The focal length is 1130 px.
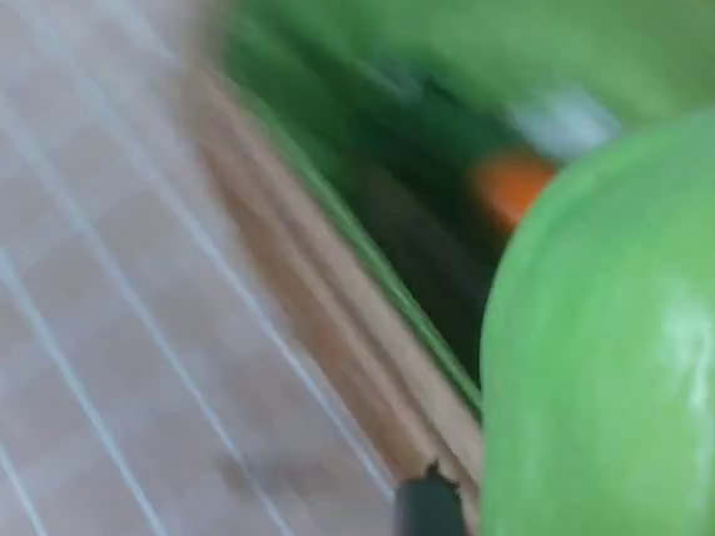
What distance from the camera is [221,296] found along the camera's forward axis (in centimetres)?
46.0

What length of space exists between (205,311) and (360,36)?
4.96 inches

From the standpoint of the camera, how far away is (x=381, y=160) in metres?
0.435

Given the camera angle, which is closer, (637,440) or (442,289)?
(637,440)

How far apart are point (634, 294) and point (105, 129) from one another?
1.487ft

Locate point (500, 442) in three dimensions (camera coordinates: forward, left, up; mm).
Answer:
(98, -12, -15)

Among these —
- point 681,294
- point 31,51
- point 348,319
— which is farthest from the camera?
point 31,51

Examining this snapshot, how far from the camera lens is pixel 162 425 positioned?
1.434 ft

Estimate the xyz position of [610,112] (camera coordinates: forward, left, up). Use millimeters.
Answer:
(410, -88, 54)

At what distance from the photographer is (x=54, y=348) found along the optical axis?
46.2cm

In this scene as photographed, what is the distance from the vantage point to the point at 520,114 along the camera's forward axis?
43.4 centimetres

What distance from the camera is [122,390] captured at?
0.447 m

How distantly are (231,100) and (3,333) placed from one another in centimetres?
17.9

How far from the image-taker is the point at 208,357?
17.62 inches

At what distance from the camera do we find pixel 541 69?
436mm

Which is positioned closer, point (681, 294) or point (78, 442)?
point (681, 294)

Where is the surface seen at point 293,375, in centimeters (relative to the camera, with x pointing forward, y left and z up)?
(43.7, 2.5, -4.1)

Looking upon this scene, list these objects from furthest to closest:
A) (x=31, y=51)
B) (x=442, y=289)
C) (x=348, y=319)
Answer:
(x=31, y=51), (x=442, y=289), (x=348, y=319)

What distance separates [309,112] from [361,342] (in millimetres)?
132

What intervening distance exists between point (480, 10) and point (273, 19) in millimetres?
79

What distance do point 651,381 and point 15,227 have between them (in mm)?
447

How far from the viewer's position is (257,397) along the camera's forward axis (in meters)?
0.435

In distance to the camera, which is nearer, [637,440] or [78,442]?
[637,440]
